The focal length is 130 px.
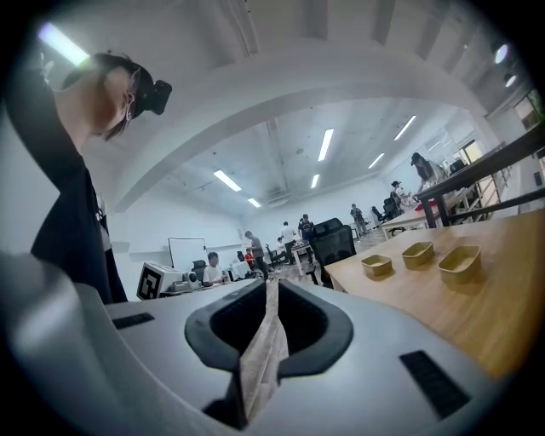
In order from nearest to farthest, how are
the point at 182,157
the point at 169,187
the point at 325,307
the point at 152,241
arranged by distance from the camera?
1. the point at 325,307
2. the point at 182,157
3. the point at 152,241
4. the point at 169,187

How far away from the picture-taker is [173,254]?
2.274 meters

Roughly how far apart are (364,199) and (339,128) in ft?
11.846

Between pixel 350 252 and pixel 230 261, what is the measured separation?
4.254 m

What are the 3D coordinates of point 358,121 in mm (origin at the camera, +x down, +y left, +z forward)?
(-3024, -2819, 3094)

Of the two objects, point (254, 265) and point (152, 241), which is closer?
point (152, 241)

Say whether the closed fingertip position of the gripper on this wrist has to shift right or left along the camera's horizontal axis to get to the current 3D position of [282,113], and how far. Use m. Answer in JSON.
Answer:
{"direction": "right", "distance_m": 0.120}

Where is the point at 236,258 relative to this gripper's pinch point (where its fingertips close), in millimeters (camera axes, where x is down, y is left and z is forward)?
(1690, 1398, 4912)

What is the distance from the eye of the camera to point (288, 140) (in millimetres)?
3334

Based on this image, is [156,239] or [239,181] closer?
[156,239]

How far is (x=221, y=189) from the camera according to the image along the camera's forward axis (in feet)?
13.941

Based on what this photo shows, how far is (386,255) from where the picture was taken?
0.608 meters

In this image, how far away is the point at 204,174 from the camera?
131.18 inches

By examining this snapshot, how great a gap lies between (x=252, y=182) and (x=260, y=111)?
3.721 metres

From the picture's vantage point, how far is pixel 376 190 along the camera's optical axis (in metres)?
5.192

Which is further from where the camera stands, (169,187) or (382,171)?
(382,171)

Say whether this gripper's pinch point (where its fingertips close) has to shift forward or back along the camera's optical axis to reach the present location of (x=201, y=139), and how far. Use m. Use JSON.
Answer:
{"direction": "forward", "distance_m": 0.959}

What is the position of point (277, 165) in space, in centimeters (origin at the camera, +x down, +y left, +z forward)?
(-168.1, -21.4, 414.8)

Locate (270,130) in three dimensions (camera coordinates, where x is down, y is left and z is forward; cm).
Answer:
(-198.3, 1.0, 268.6)

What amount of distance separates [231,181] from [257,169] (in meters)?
1.170

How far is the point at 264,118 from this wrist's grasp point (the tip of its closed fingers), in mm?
1390

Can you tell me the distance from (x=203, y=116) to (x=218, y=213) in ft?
13.593

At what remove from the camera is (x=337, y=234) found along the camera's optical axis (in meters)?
1.425

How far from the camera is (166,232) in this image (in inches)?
95.89

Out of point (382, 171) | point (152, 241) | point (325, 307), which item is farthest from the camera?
point (382, 171)

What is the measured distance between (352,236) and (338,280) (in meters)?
0.976

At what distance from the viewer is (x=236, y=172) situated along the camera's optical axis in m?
3.794
